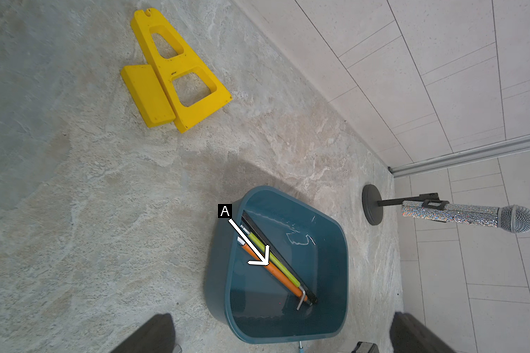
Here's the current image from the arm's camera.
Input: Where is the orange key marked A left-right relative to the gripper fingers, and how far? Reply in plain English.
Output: I'd say 2.6 cm to the left.
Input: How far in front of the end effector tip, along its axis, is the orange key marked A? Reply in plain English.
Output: 19.4 cm ahead.
